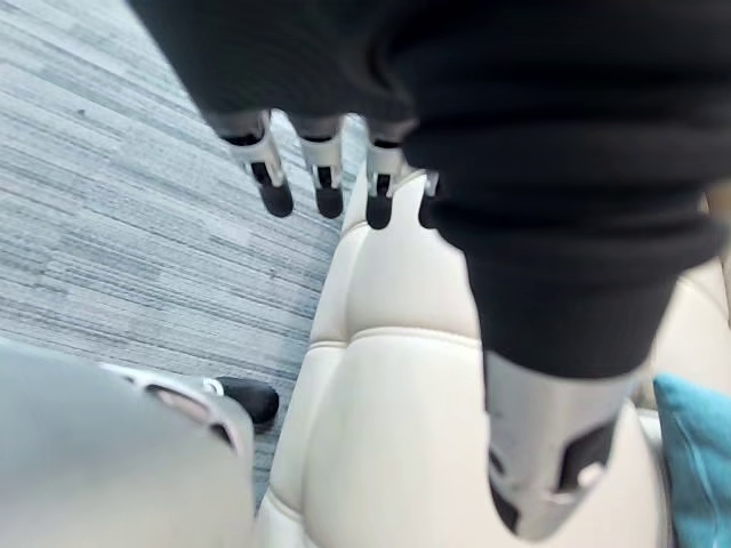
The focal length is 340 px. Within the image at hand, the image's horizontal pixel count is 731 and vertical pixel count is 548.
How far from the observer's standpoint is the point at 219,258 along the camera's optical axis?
60.3cm

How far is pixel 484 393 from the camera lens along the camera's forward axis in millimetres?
77

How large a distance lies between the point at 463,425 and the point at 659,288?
0.260m

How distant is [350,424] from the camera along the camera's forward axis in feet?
1.079

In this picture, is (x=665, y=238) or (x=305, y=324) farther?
(x=305, y=324)

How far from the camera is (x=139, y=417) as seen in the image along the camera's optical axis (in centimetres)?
20.4

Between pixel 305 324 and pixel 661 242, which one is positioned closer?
pixel 661 242

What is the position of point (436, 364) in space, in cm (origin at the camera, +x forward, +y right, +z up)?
(30.5, 5.6, -7.0)

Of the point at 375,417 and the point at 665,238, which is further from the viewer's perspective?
the point at 375,417

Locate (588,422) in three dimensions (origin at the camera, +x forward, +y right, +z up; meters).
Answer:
(0.067, 0.042, -0.027)

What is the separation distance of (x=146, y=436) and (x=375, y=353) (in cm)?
19.5

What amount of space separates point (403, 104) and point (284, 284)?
1.979ft

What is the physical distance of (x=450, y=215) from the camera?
6.0 cm

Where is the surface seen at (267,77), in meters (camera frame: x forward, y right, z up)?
(0.066, -0.020, 0.040)

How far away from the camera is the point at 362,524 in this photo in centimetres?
27.7

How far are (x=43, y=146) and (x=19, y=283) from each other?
21.8cm

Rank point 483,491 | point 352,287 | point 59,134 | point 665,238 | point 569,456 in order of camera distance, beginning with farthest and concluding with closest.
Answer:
point 59,134 > point 352,287 > point 483,491 > point 569,456 > point 665,238

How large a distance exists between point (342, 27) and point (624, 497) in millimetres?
433

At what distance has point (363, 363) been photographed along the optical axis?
349mm

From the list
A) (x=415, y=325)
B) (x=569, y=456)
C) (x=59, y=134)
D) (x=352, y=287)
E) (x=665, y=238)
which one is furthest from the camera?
(x=59, y=134)

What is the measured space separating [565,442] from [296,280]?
612 mm

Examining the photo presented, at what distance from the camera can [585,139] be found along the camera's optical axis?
0.042 metres

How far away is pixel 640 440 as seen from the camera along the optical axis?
0.354 meters
